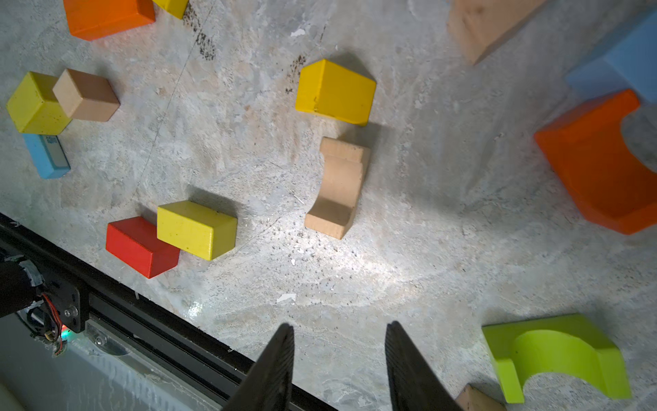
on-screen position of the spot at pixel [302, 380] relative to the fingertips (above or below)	Below.
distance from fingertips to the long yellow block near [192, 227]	152 millimeters.
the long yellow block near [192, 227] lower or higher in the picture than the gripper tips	Higher.
